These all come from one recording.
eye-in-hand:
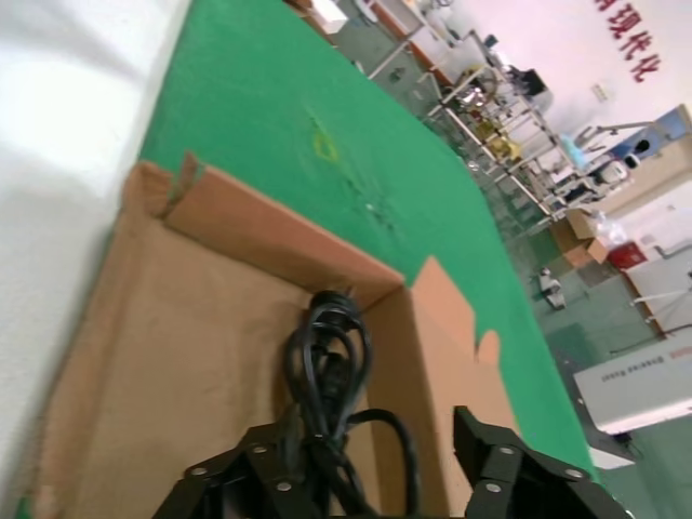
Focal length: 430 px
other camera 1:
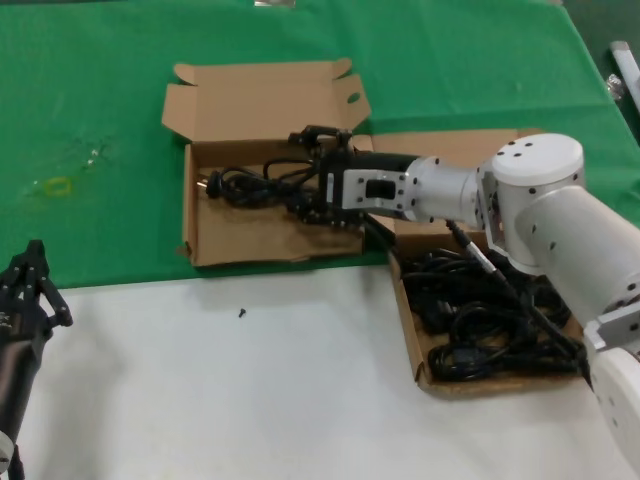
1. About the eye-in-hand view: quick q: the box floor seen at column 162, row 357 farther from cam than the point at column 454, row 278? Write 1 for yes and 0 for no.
0
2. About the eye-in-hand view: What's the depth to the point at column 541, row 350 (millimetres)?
Approximately 601 millimeters
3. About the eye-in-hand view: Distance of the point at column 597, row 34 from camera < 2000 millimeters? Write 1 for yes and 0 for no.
0
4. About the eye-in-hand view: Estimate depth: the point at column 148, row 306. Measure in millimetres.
Approximately 224 millimeters
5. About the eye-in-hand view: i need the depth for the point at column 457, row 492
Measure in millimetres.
Approximately 257 millimeters
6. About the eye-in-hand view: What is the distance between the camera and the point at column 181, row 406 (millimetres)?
Approximately 211 millimeters
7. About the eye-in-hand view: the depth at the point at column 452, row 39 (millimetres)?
Approximately 2646 millimeters
